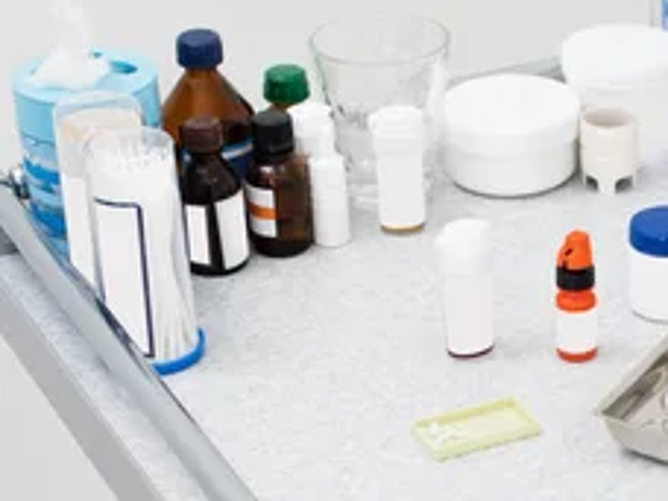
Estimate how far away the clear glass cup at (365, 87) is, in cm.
164.0
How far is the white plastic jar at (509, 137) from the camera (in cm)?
161.3
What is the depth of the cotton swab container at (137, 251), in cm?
135.9
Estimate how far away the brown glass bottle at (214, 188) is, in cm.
147.3
